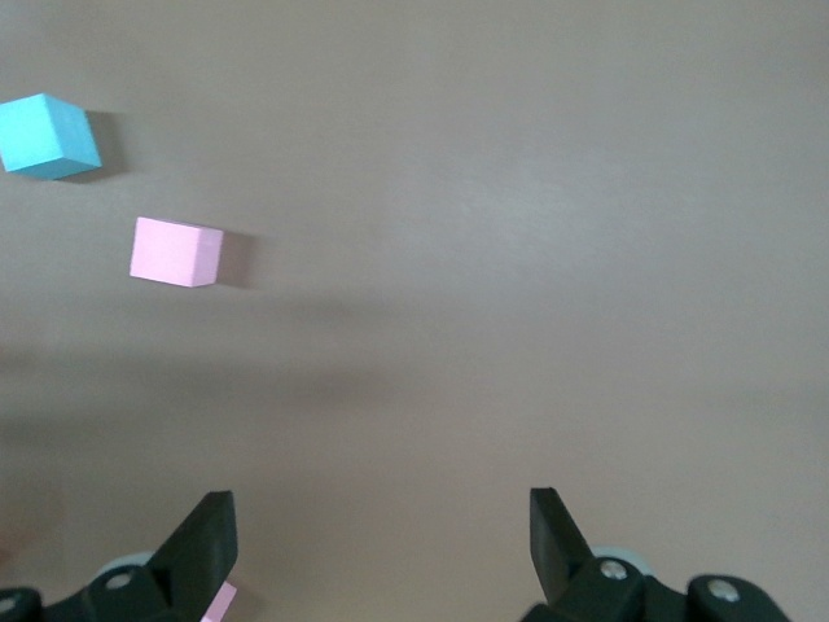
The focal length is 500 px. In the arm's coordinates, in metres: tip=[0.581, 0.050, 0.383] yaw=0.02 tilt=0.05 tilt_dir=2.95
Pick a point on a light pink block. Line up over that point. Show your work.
Light pink block: pixel (176, 253)
Going straight down, the gripper lands at: (421, 329)
Error right in the image ≈ -0.235 m
Error up in the image ≈ 0.087 m
Image right, in the arm's axes = (cos(yaw), sin(yaw)) = (cos(0.02), sin(0.02)) = (1.000, 0.020)
Image up, in the arm's axes = (-sin(yaw), cos(yaw)) = (-0.020, 1.000)
Move = error right * image right + error up * image up = -0.235 * (1.000, 0.020) + 0.087 * (-0.020, 1.000) = (-0.237, 0.082) m
Goal = tip + move = (0.581, 0.050) + (-0.237, 0.082) = (0.344, 0.132) m
Length of the move = sqrt((-0.237)^2 + 0.082^2) = 0.251 m
Lined up before moving (within 0.02 m)? 0.251 >= 0.02, so no
